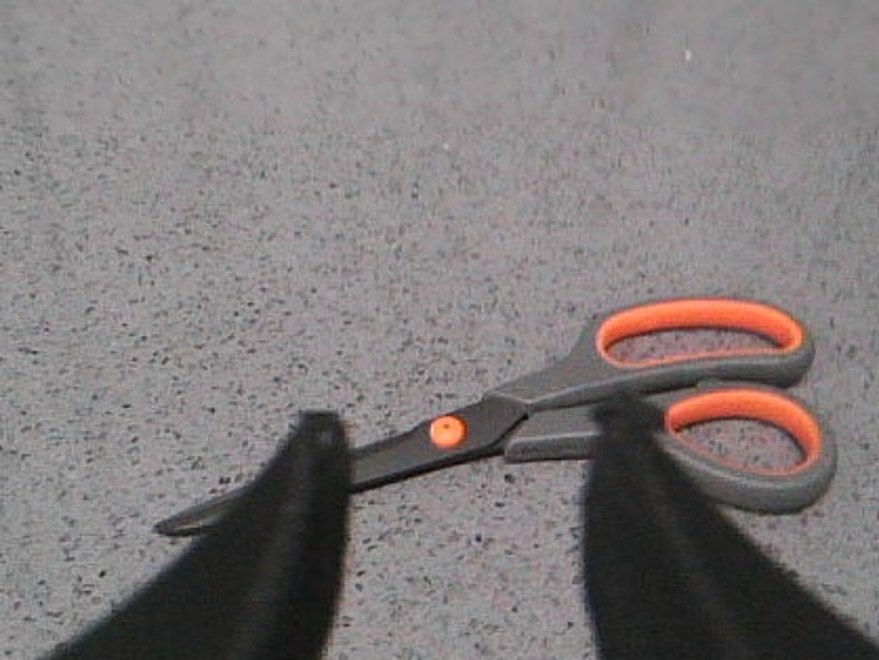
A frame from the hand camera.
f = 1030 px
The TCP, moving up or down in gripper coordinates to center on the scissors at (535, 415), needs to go 96 millimetres down.
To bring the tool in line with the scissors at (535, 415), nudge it right.
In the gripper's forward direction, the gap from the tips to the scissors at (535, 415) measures 164 millimetres.
